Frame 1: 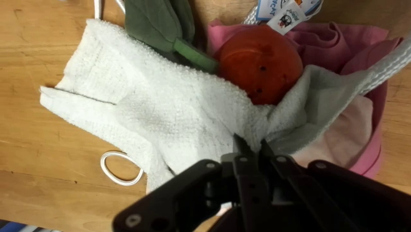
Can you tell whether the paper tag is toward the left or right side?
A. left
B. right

B

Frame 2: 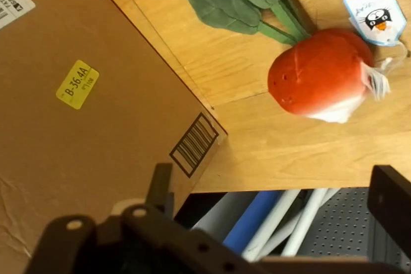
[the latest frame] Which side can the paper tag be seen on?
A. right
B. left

A

